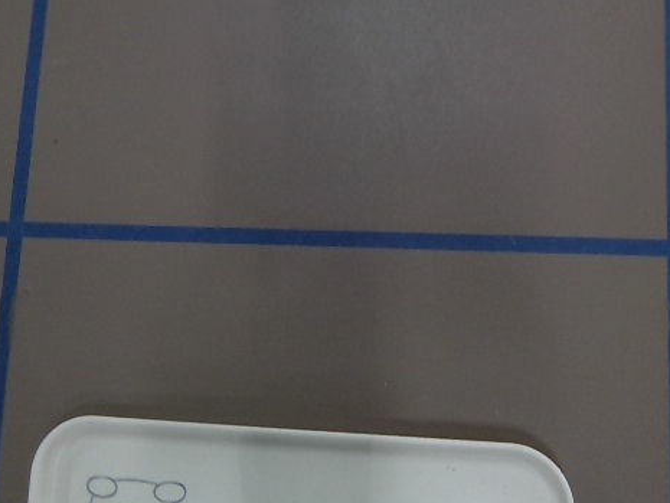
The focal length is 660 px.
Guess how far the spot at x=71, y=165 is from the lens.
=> 16.7 inches
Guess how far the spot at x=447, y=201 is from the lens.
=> 16.0 inches
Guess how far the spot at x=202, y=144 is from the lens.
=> 16.6 inches
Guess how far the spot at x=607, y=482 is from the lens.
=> 15.0 inches
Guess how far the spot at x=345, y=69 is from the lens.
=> 16.5 inches
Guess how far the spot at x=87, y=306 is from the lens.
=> 16.2 inches
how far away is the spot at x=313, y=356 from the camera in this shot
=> 15.8 inches
